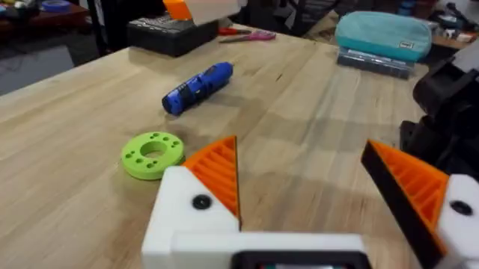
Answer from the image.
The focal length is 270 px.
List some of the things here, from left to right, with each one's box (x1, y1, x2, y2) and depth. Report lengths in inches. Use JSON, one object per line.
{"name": "lime green plastic disc", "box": [121, 132, 184, 180], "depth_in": 16.2}
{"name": "black box", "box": [127, 14, 219, 57], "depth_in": 27.3}
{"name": "pink scissors", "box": [219, 31, 276, 43], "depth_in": 35.2}
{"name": "teal pencil case", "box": [335, 11, 432, 62], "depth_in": 28.4}

